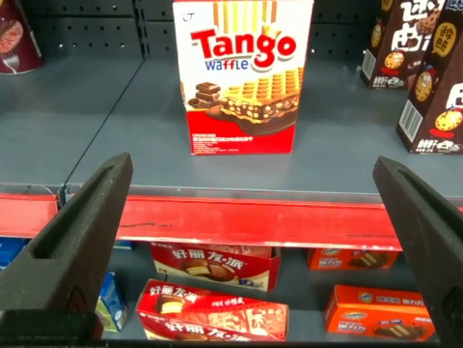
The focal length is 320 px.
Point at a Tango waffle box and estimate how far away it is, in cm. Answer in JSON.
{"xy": [241, 37], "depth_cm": 22.3}
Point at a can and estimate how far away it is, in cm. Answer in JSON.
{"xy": [6, 35], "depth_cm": 39.1}
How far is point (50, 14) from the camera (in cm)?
44.2
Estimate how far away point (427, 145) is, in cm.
27.5
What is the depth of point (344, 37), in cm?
42.7
